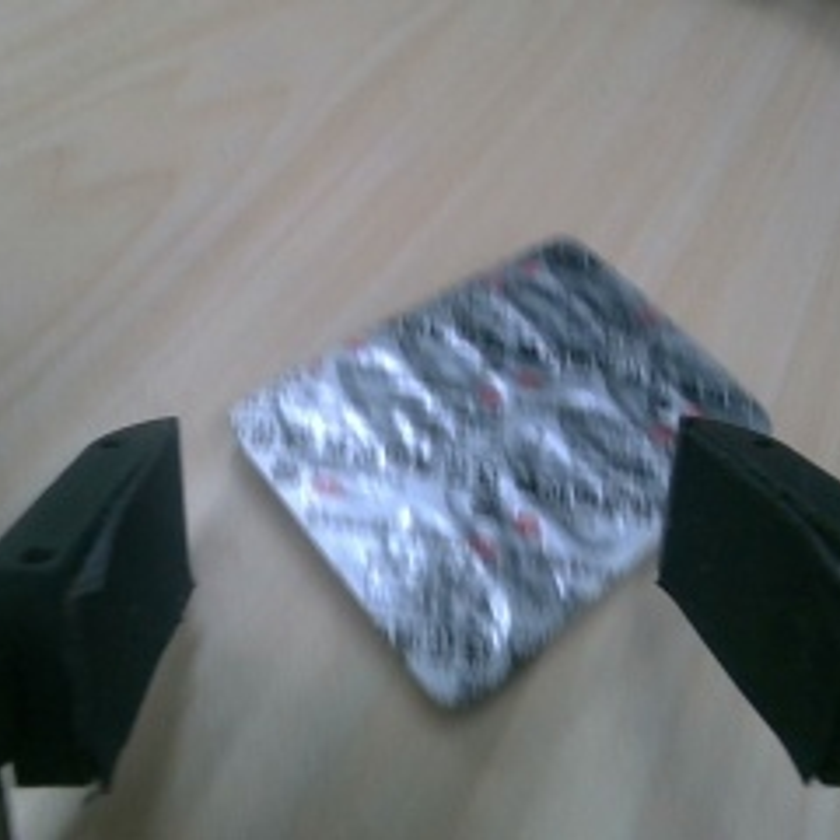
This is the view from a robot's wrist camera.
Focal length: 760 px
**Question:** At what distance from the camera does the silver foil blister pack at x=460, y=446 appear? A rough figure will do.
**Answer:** 0.12 meters

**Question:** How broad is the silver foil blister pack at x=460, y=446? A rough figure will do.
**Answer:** 0.06 meters

